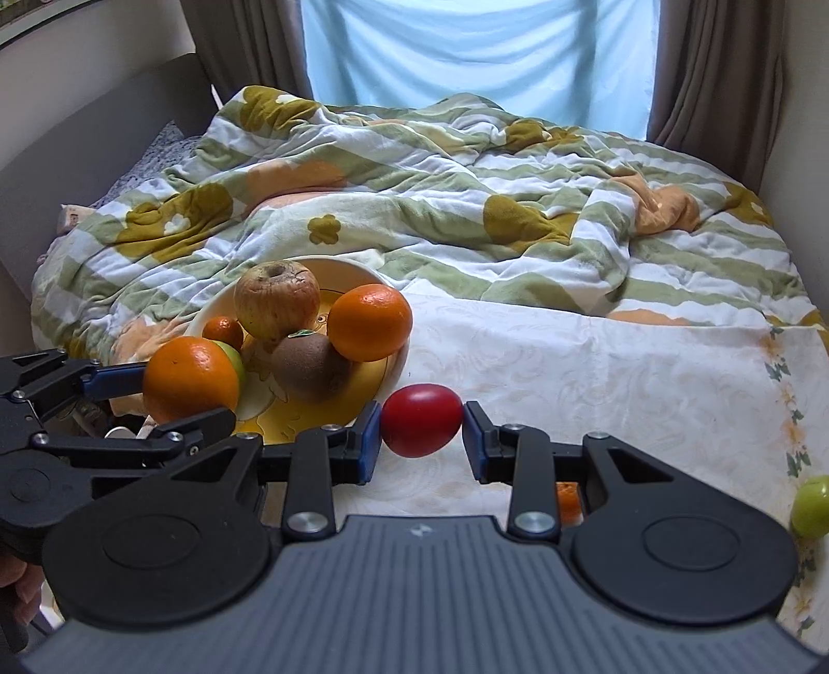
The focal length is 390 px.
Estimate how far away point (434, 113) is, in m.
1.036
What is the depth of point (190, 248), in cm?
76.0
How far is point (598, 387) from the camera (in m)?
0.264
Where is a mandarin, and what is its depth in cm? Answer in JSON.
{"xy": [369, 321], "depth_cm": 23.8}
